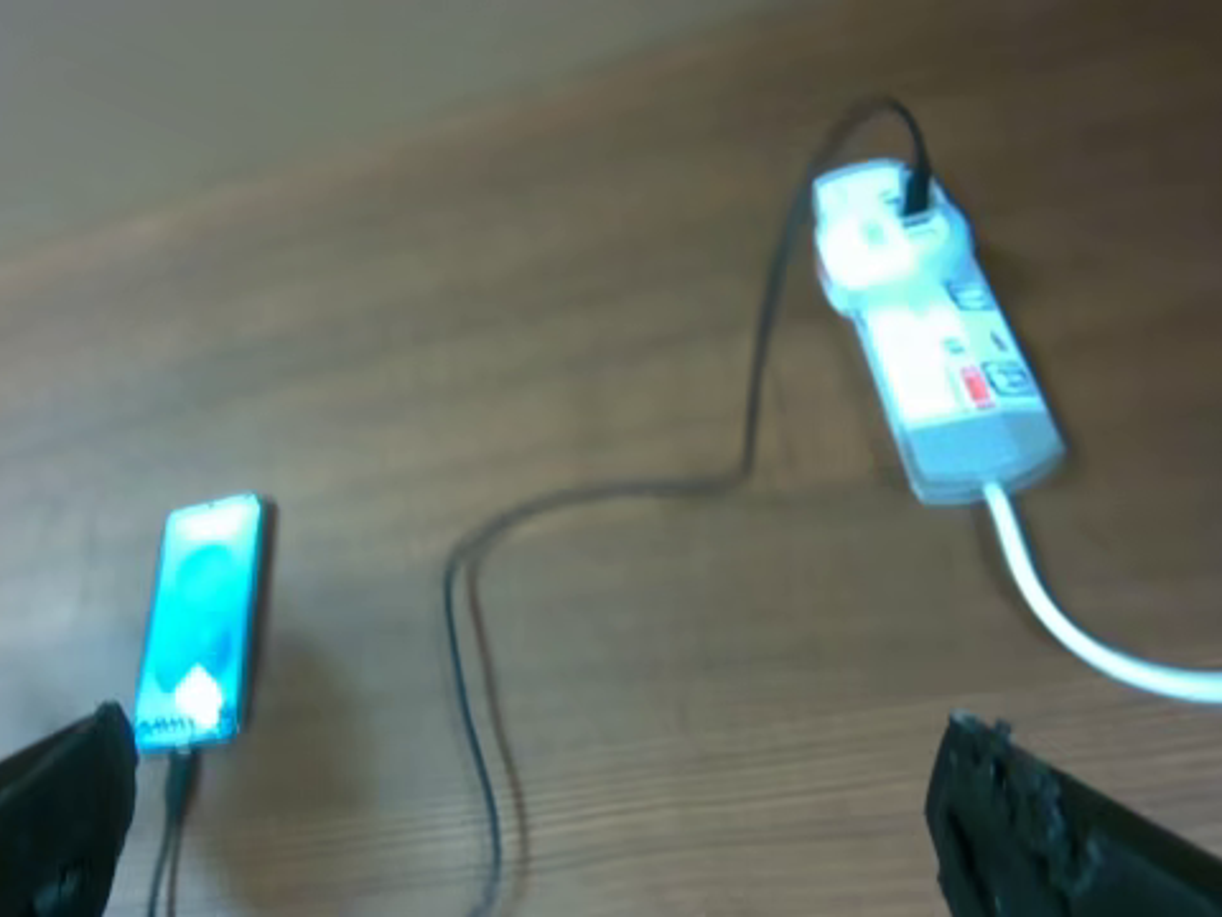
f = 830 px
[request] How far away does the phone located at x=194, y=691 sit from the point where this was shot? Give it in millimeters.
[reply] Maybe 449 millimeters.
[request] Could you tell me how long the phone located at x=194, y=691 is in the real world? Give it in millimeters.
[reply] It comes to about 146 millimeters.
